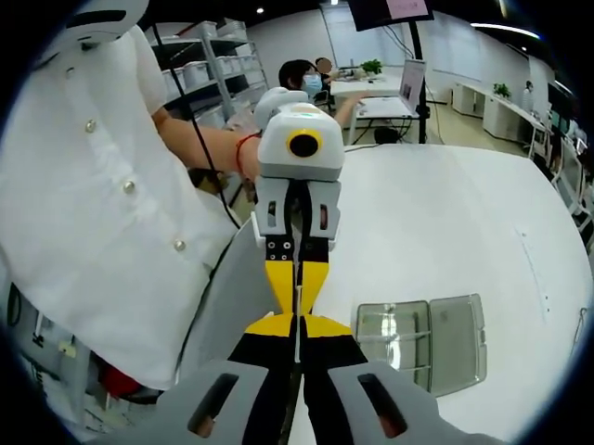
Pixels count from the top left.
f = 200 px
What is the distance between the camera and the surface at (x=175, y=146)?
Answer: ~27.4 centimetres.
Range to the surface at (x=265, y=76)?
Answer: ~294.6 centimetres.
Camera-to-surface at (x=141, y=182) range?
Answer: ~14.4 centimetres.
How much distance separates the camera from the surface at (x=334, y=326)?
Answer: ~9.1 centimetres.
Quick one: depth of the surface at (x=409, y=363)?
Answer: ~21.3 centimetres.
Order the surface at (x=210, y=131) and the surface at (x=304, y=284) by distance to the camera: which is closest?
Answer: The surface at (x=304, y=284).
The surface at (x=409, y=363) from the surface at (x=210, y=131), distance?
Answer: ~49.8 centimetres.
